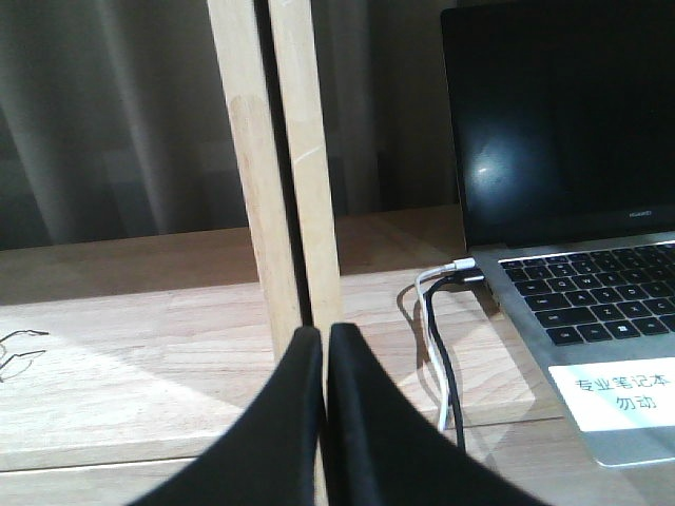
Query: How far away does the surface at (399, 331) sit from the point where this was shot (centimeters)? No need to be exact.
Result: 39 cm.
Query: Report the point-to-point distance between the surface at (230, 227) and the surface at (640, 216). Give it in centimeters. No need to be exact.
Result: 46 cm.
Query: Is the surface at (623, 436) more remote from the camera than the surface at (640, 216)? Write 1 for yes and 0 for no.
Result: 0
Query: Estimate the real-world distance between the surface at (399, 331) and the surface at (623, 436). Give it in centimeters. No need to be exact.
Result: 16 cm.
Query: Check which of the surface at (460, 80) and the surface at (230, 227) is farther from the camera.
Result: The surface at (230, 227).
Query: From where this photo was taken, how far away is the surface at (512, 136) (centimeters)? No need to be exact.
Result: 47 cm.
